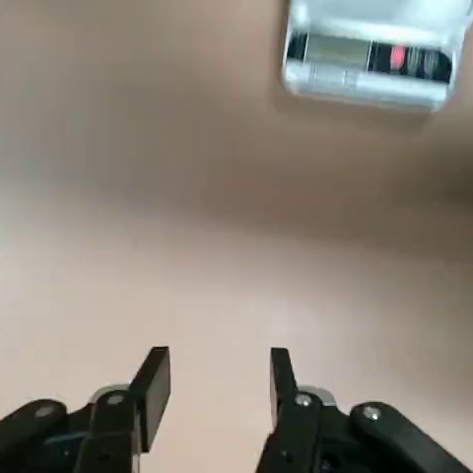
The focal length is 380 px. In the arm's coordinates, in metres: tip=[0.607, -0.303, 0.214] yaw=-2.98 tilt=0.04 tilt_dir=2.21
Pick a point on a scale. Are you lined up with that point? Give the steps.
Scale: at (377, 58)
Going straight down, the gripper lands at: (232, 259)
Error right in the picture: about 0.125 m
Error up in the picture: about 0.177 m
Picture right, in the arm's axes = (cos(yaw), sin(yaw)) = (cos(-2.98), sin(-2.98)) = (-0.987, -0.161)
Picture up, in the arm's axes = (-sin(yaw), cos(yaw)) = (0.161, -0.987)
Move = error right * picture right + error up * picture up = 0.125 * (-0.987, -0.161) + 0.177 * (0.161, -0.987) = (-0.095, -0.195) m
Target = tip + move = (0.607, -0.303) + (-0.095, -0.195) = (0.512, -0.498) m
Distance to move = sqrt((-0.095)^2 + (-0.195)^2) = 0.217 m
Lined up (within 0.02 m)? 0.217 >= 0.02, so no
